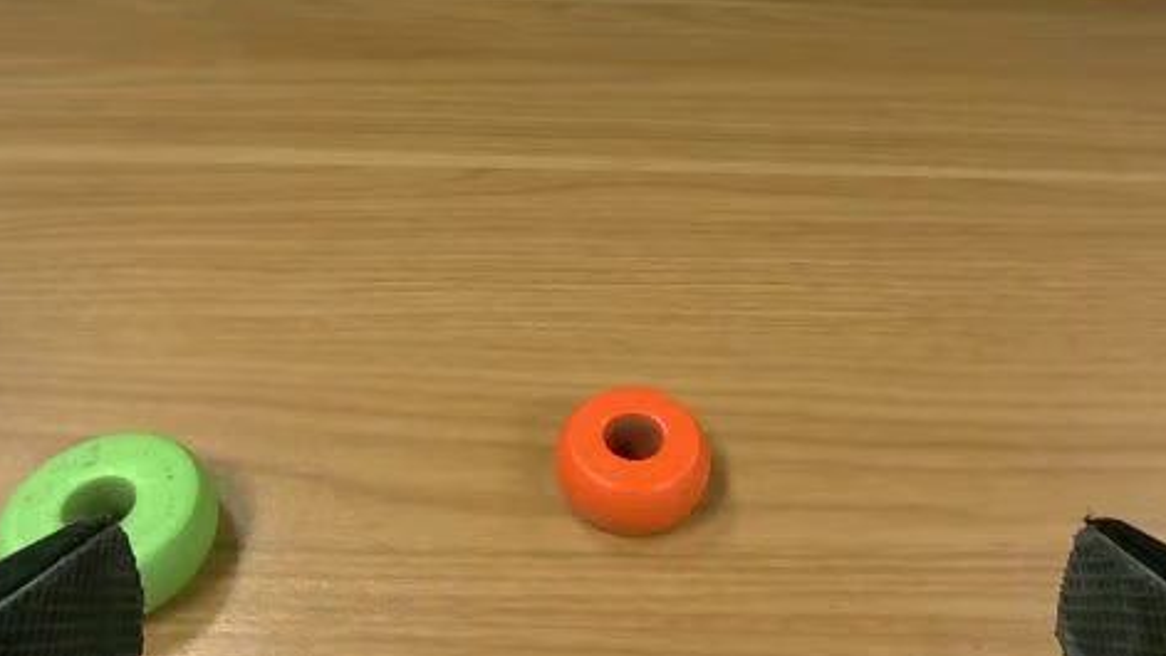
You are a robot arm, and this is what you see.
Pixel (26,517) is 2.0 centimetres above the table.
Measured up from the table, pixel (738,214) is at 0.0 centimetres.
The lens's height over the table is 22.9 centimetres.
